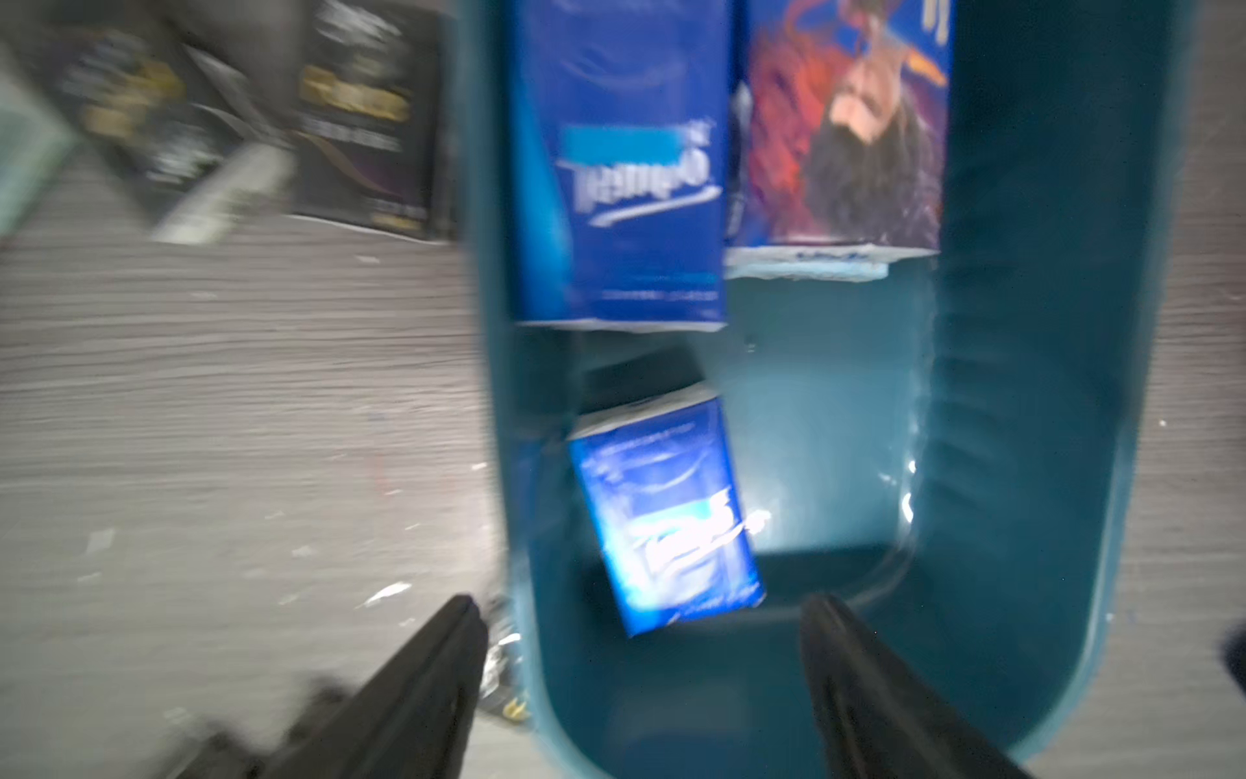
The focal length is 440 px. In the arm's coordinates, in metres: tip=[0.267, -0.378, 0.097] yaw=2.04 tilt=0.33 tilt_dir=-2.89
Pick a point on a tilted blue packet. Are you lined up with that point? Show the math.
Tilted blue packet: at (667, 520)
Spot straight below the gripper: (622, 522)
Gap right in the image ~ 0.015 m
Gap up in the image ~ 0.000 m
Image right, in the arm's axes = (cos(yaw), sin(yaw)) = (cos(2.04), sin(2.04)) = (-0.452, 0.892)
Image up, in the arm's axes = (-sin(yaw), cos(yaw)) = (-0.892, -0.452)
Move = gap right * image right + gap up * image up = 0.015 * (-0.452, 0.892) + 0.000 * (-0.892, -0.452) = (-0.007, 0.013) m
Target = tip + move = (0.267, -0.378) + (-0.007, 0.013) = (0.260, -0.365) m
Distance to move = sqrt((-0.007)**2 + 0.013**2) = 0.015 m
Lined up (within 0.02 m)? 0.015 < 0.02, so yes
